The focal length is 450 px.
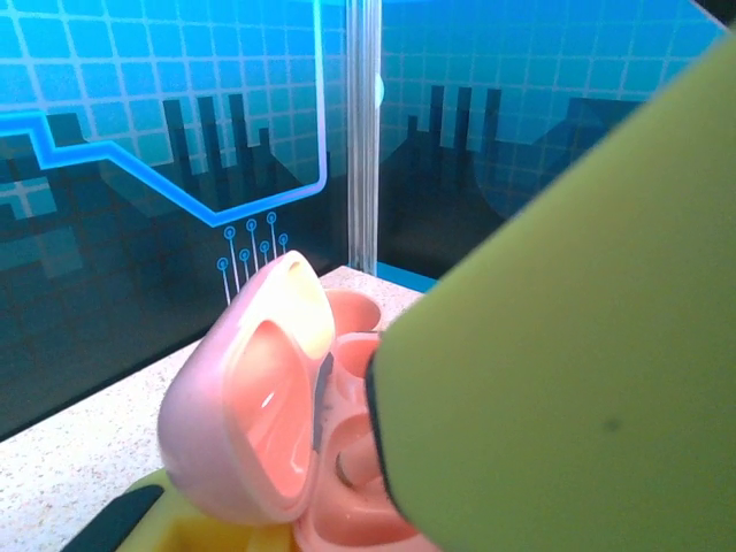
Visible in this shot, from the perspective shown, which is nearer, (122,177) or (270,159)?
(122,177)

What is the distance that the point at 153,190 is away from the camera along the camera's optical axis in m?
0.50

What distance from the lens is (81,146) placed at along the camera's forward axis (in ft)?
1.41

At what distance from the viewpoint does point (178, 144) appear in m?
0.51

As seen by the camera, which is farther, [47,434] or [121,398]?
[121,398]

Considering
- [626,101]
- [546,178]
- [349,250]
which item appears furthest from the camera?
[349,250]

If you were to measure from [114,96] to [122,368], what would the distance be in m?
0.30

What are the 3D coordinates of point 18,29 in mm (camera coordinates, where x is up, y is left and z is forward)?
(206, 292, 371)

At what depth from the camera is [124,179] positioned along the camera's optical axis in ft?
1.54

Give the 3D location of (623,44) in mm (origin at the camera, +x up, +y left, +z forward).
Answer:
(257, -284, 492)

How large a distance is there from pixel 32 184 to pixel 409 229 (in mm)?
520

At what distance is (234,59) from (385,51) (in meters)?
0.24

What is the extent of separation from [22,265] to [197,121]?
23.4 cm

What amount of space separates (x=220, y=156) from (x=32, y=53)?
0.21 metres

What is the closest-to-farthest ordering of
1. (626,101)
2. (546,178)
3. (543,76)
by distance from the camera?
1. (626,101)
2. (543,76)
3. (546,178)

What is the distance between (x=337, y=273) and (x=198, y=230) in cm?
26.8

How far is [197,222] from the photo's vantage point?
55.4 cm

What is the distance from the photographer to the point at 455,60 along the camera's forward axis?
61.2 centimetres

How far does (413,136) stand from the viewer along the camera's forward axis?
27.27 inches

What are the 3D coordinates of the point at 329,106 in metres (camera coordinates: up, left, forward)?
(0.256, 0.058, 0.676)

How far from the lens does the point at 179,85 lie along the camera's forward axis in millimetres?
491

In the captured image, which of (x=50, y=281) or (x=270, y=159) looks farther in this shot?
(x=270, y=159)

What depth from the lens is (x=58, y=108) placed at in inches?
15.99
